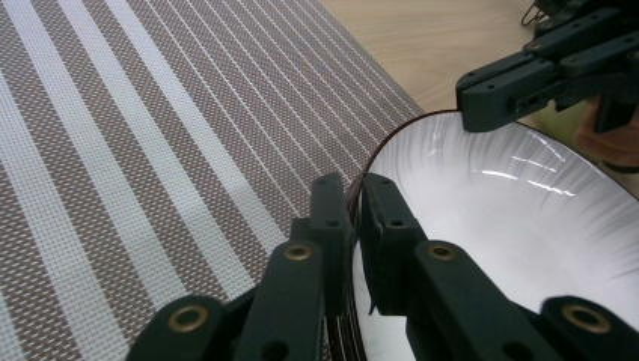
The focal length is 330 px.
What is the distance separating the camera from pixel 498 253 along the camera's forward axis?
17.6cm

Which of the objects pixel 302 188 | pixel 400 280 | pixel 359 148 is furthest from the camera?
pixel 359 148

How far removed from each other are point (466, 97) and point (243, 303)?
0.136 meters

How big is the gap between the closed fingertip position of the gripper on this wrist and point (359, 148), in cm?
8.8

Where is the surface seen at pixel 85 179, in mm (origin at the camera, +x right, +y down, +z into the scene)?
(-94, 0, 130)

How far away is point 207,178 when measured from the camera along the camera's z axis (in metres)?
0.150

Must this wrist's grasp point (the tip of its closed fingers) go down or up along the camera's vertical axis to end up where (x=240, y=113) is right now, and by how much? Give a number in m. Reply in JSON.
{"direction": "up", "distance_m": 0.044}

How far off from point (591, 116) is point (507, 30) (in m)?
0.297

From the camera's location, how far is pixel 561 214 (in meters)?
0.178

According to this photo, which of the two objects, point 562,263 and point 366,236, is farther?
point 562,263

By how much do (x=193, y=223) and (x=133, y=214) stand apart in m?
0.023

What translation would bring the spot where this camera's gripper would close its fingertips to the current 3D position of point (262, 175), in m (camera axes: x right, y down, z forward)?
(-0.038, -0.010, 0.048)

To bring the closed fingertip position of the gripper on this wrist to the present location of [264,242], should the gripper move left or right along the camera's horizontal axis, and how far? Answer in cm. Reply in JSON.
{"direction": "left", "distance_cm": 3.4}

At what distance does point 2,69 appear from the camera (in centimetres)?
14.4

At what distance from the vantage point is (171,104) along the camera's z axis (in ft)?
0.543

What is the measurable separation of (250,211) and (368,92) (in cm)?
13.1

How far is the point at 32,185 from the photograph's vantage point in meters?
0.122

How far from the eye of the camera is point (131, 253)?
121 millimetres

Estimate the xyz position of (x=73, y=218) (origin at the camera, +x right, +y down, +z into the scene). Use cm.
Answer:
(-9.2, 1.4, 12.1)

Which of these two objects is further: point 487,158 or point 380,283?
point 487,158

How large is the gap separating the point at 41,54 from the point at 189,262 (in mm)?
127

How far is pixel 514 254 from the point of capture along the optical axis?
0.177 metres

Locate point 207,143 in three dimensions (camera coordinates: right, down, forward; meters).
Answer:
(-0.055, -0.018, 0.160)

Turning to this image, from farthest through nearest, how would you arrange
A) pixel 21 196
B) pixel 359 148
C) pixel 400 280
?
pixel 359 148 > pixel 21 196 > pixel 400 280

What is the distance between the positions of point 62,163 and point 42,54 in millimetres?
65

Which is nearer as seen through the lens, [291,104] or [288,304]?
[288,304]

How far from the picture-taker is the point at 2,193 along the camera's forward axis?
0.117 m
